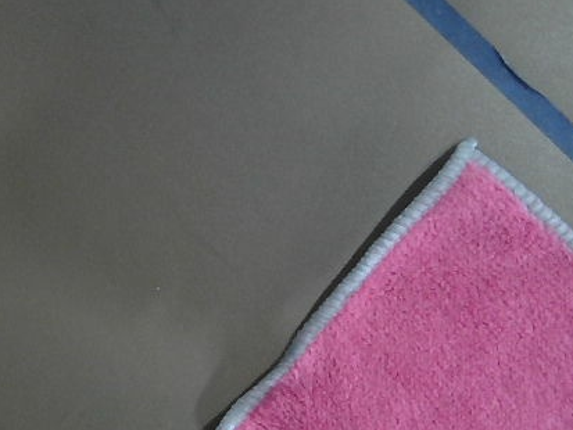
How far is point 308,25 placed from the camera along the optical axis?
0.226 m

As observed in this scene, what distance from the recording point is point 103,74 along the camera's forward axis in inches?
8.46

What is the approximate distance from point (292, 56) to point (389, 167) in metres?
0.051

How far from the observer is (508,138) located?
0.237 m

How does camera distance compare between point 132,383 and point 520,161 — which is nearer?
point 132,383

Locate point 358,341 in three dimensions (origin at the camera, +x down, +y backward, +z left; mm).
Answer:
(44, -223, -25)

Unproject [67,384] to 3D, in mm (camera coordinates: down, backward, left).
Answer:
(57, -210, 73)

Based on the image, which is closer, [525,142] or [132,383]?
[132,383]

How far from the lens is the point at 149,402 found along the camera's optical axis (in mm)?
214

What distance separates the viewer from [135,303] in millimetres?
214

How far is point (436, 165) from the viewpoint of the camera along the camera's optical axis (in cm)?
23.3

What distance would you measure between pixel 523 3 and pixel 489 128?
46mm

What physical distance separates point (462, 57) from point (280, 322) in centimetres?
11.4

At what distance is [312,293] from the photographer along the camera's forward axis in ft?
0.736

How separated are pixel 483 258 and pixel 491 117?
0.166ft

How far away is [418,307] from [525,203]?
5.3 centimetres

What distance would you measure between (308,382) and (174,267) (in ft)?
0.200

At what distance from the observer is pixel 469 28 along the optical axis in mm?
236

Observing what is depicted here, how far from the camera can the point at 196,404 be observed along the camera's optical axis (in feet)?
0.711

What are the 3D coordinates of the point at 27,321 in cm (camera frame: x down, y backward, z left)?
(3.5, -20.9, 8.6)
